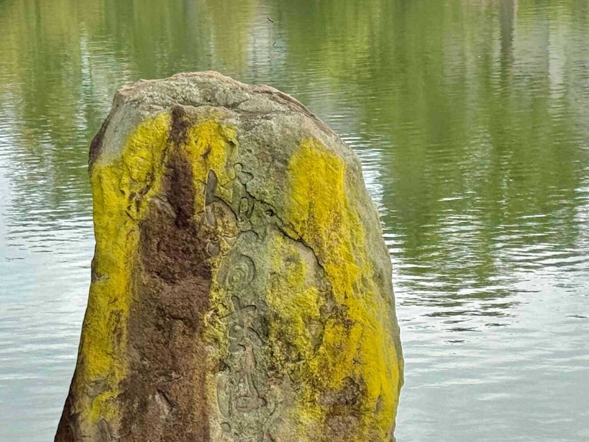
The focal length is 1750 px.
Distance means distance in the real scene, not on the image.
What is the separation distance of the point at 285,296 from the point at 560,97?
15.0 meters

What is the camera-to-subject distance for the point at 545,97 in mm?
21852

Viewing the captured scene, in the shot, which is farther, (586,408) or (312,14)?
(312,14)

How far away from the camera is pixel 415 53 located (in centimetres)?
2682

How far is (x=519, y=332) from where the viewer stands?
436 inches

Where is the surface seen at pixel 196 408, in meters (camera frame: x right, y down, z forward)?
(-0.41, 0.79, 7.34)

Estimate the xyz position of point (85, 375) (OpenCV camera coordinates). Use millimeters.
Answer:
(-882, 649, 7364)

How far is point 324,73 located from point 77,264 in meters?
12.0

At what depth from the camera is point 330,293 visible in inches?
289

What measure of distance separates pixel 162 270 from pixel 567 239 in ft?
23.0

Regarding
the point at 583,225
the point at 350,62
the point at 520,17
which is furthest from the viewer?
the point at 520,17

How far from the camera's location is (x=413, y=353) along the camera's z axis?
10.7 metres

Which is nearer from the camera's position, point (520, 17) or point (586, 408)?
point (586, 408)

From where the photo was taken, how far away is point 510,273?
12.7 meters

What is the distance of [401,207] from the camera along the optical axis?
49.9 feet

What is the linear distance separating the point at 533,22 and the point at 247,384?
24655mm

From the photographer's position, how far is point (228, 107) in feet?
24.5

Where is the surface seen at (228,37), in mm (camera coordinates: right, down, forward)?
(-1107, -3082, 29604)

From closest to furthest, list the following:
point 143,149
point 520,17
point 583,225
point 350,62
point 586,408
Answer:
point 143,149
point 586,408
point 583,225
point 350,62
point 520,17

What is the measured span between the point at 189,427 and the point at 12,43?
23.4m

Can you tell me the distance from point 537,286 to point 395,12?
2189 cm

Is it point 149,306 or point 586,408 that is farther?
point 586,408

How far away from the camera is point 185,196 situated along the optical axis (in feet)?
24.0
